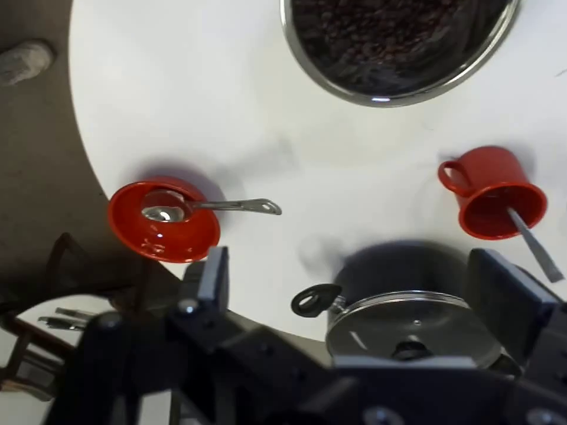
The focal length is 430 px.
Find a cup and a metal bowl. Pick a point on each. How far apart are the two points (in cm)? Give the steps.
Cup: at (494, 169), depth ~ 47.6 cm
Metal bowl: at (381, 101), depth ~ 43.9 cm
Difference in the image plane ~ 14.9 cm
Depth difference = 47.6 - 43.9 = 3.7 cm
Straight-line distance = sqrt(difference in the image plane**2 + depth difference**2) = sqrt(14.9**2 + 3.7**2) = 15.4 cm
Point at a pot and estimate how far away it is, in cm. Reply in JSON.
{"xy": [400, 271], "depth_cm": 58.7}
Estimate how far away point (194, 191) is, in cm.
59.3
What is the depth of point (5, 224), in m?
1.715
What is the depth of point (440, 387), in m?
0.091
